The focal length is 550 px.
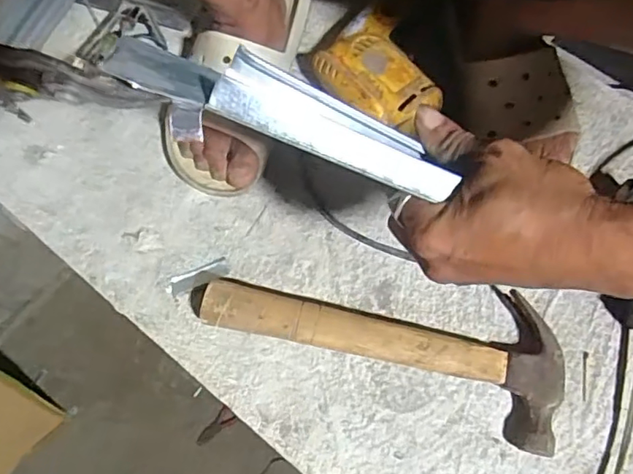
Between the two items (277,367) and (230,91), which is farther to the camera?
(277,367)

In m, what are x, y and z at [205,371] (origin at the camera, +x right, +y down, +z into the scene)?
(-0.099, 0.121, 0.491)

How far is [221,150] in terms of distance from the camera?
52.6 centimetres

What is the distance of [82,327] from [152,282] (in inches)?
48.48

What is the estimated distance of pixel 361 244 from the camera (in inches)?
20.83

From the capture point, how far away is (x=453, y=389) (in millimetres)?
484

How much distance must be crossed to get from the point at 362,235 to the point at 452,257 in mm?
248

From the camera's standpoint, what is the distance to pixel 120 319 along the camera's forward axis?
1.61 metres

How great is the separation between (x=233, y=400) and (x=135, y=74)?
0.32m

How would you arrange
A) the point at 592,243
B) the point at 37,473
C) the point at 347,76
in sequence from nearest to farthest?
the point at 592,243 → the point at 347,76 → the point at 37,473

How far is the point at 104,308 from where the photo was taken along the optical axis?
1617mm

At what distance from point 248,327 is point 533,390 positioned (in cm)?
24.3

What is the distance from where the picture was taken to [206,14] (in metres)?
0.61

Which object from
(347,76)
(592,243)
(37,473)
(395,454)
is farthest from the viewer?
(37,473)

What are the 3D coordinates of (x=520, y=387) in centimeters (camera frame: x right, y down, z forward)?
(17.0, 12.6, 46.0)

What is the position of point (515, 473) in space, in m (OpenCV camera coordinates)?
(0.167, 0.198, 0.461)

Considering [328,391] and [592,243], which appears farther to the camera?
[328,391]

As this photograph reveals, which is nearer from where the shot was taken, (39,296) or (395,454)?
(395,454)

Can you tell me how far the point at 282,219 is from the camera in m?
0.54

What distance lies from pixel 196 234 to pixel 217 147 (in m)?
0.09

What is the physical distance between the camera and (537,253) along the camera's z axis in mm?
265

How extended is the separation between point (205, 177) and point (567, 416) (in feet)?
1.29

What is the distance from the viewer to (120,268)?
20.52 inches
